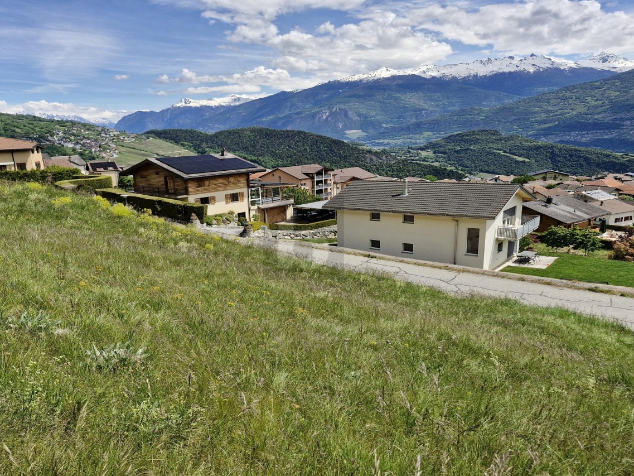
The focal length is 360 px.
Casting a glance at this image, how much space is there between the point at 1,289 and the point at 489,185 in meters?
26.3

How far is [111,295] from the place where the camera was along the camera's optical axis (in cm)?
490

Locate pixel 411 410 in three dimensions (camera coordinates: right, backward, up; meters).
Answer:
(0.80, -3.11, -1.46)

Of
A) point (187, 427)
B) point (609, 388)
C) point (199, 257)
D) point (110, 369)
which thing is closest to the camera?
point (187, 427)

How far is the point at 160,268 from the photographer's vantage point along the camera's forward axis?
7724 millimetres

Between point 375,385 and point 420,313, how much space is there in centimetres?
534

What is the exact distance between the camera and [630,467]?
10.2 ft

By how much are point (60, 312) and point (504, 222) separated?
26.4m

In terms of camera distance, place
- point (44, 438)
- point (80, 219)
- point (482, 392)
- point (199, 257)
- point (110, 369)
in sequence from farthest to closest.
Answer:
1. point (80, 219)
2. point (199, 257)
3. point (482, 392)
4. point (110, 369)
5. point (44, 438)

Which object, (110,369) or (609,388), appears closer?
(110,369)

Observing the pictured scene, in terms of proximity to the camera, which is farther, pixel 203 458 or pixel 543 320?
pixel 543 320

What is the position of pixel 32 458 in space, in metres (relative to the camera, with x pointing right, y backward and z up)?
(-1.44, -1.78, -1.11)

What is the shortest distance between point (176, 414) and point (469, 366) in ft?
13.2

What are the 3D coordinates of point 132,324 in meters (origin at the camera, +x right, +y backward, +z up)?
(-2.14, -4.14, -1.00)

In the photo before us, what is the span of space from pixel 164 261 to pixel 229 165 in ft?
99.8

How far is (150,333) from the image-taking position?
3.93 meters

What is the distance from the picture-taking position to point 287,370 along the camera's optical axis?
149 inches

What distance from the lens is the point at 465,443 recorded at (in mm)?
2803

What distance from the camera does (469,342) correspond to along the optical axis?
6.20 m

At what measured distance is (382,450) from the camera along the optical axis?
255 centimetres

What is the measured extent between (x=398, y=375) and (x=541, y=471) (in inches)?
60.7

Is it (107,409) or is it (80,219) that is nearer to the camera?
(107,409)

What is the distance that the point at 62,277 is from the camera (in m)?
5.34
